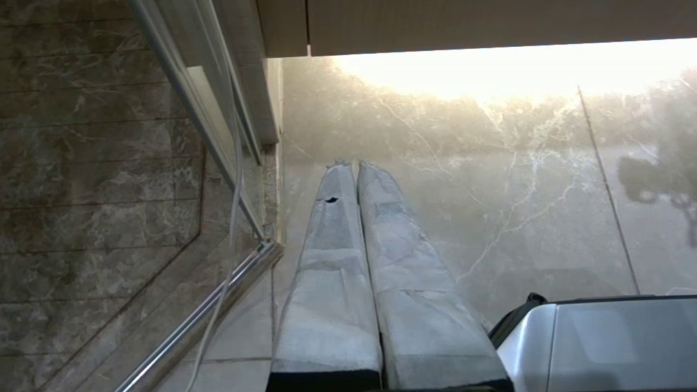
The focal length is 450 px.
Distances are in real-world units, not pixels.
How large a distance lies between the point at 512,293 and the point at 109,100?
0.757 metres

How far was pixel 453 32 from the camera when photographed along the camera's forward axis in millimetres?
608

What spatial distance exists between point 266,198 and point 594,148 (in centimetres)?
58.3

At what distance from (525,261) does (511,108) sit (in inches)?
11.19

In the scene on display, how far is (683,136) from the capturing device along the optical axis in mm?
850

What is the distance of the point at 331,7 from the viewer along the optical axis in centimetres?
54.4

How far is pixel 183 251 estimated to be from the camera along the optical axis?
2.243 feet

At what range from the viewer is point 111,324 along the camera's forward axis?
0.629 meters

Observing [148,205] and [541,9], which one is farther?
[148,205]

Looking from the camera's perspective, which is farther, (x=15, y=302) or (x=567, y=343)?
(x=15, y=302)

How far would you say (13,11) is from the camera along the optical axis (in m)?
0.825

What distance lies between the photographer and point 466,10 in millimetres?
574

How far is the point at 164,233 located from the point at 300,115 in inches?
12.44

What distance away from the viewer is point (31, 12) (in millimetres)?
827

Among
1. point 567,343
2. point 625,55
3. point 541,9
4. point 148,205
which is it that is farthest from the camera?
point 625,55

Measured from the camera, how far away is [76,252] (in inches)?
26.13

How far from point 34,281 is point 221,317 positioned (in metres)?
0.289

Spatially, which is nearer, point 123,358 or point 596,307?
point 596,307

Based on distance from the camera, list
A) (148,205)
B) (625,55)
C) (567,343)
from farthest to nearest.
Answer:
(625,55)
(148,205)
(567,343)

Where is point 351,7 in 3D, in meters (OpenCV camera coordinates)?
(0.000, -0.227, 0.548)

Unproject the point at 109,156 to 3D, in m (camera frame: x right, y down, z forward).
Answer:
(-0.410, -0.066, 0.732)

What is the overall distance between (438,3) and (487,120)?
32.6 cm

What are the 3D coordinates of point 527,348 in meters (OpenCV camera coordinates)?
(0.178, 0.156, 0.469)
